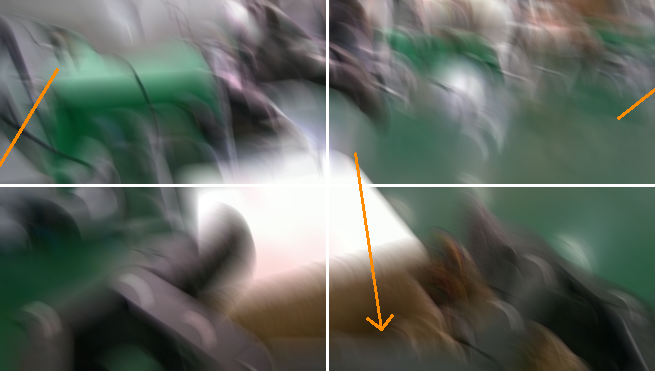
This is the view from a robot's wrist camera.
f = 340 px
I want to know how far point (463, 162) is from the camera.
approx. 275 centimeters
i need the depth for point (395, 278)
approx. 47 centimeters
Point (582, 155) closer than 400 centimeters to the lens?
yes
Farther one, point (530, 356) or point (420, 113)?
point (420, 113)
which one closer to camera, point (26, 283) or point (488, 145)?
point (26, 283)
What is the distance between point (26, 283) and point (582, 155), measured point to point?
approx. 396 centimeters
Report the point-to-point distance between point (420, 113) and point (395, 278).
approx. 342 centimeters
